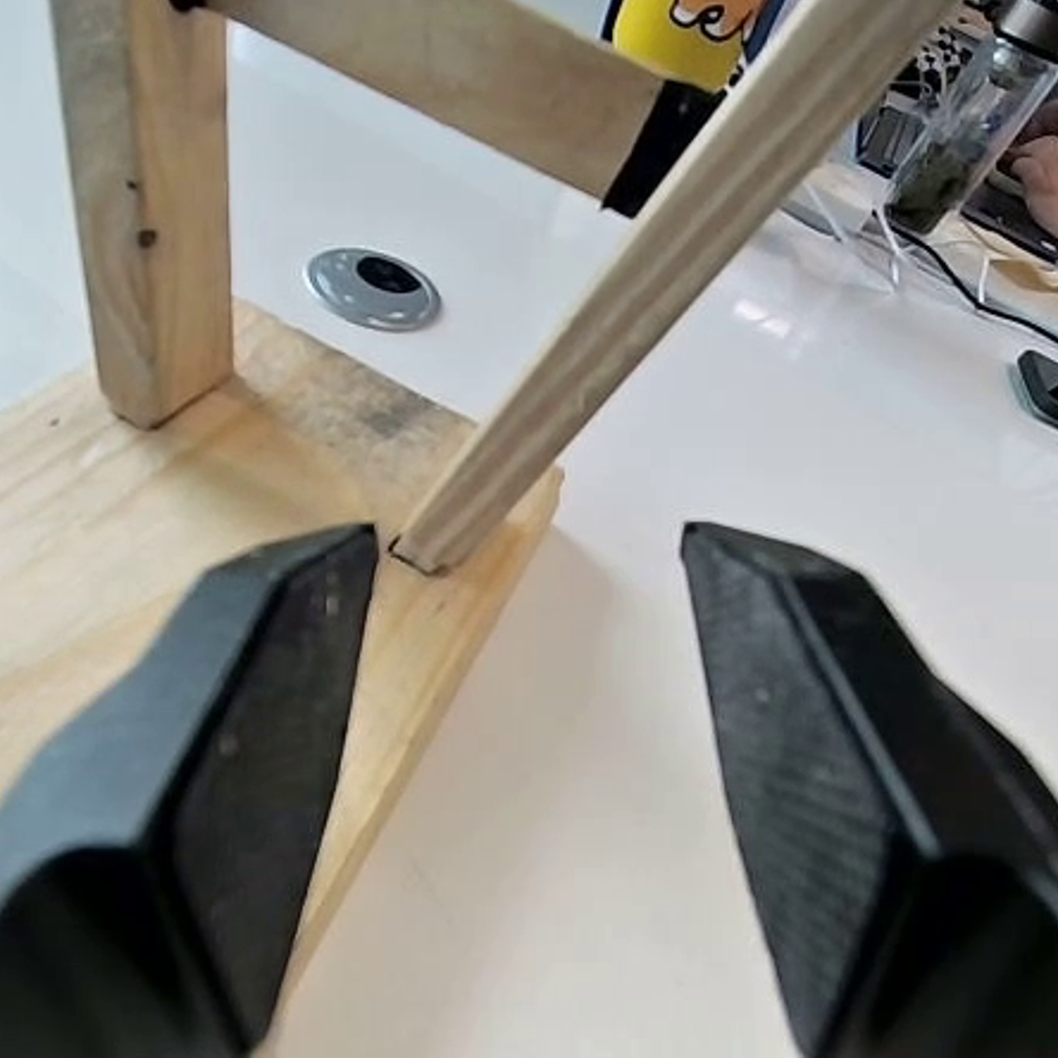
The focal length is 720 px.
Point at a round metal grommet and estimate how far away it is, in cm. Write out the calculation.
Location: (363, 284)
Endpoints: (309, 269), (438, 312)
Span in pixels = sqrt((438 - 309)^2 + (312 - 269)^2) = 136 px
Actual span ≈ 5.8 cm
Distance = focal length * actual span / span in pixels = 720 * 5.8 / 136 = 30.7 cm
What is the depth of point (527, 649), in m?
0.218
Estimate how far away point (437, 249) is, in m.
0.367
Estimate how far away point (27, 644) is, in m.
0.148
